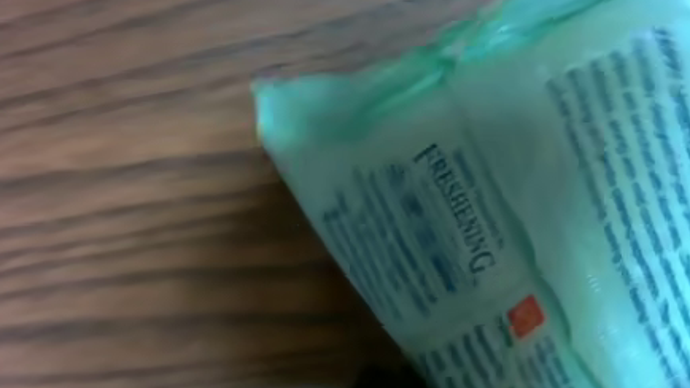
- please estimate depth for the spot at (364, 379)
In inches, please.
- It's roughly 3.3 inches from the lens.
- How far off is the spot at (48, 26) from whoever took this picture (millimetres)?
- The depth is 104 millimetres.
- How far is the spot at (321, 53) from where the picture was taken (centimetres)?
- The camera is 9.7 centimetres from the spot at (321, 53).
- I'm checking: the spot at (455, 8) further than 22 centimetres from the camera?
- No.
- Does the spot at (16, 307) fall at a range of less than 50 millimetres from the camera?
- No.
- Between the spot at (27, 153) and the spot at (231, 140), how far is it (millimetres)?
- About 41 millimetres apart.
